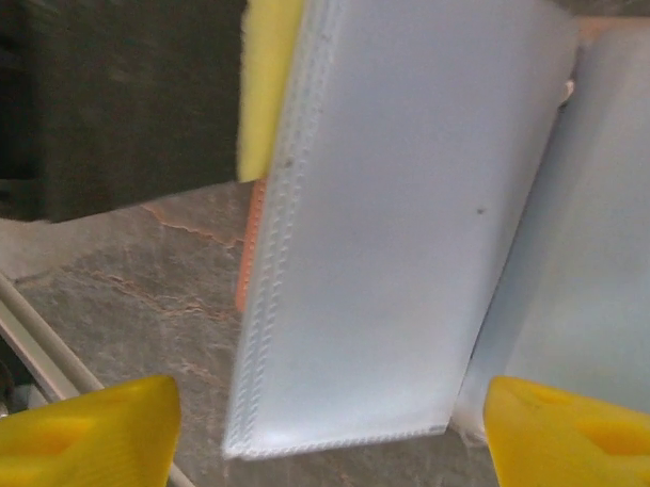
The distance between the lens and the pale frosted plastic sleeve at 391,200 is 7 cm.
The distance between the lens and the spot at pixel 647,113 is 9 cm.
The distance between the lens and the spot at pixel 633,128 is 9 cm.
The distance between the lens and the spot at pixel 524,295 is 11 cm.
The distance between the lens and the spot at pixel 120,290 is 21 cm.
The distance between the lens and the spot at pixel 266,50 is 6 cm.
